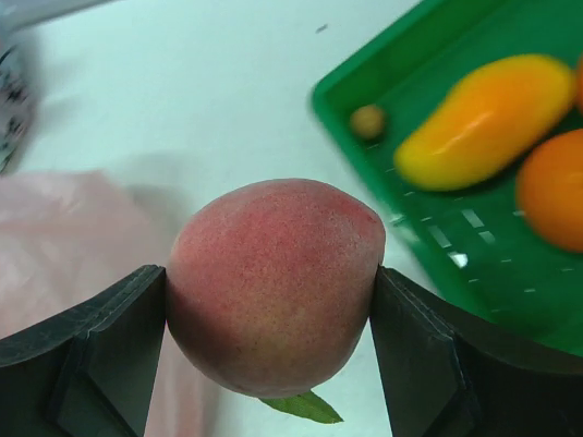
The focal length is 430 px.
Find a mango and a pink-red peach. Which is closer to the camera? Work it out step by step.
Mango: pixel (484, 120), depth ≈ 27.6 cm
Pink-red peach: pixel (274, 283), depth ≈ 11.6 cm
Depths: 11.6 < 27.6
Closer: pink-red peach
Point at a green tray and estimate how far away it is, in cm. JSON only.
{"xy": [446, 22], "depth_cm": 31.7}
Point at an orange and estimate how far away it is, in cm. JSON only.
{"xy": [573, 190], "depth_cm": 23.6}
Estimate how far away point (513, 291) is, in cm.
29.7
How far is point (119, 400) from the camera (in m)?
0.098
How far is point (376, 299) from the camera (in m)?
0.139
